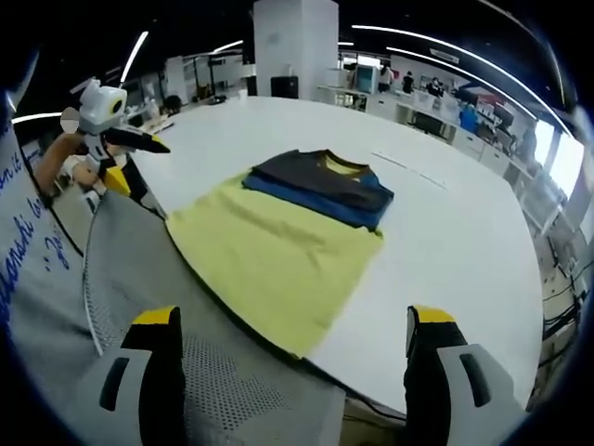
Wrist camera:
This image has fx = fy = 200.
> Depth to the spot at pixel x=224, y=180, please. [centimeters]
45.4 cm
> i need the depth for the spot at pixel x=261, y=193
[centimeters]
41.1 cm
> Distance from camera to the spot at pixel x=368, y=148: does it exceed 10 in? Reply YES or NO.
YES
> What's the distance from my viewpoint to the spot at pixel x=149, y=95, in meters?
3.851 m
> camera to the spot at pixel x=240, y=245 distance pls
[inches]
12.4 in
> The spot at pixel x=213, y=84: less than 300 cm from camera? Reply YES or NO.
NO
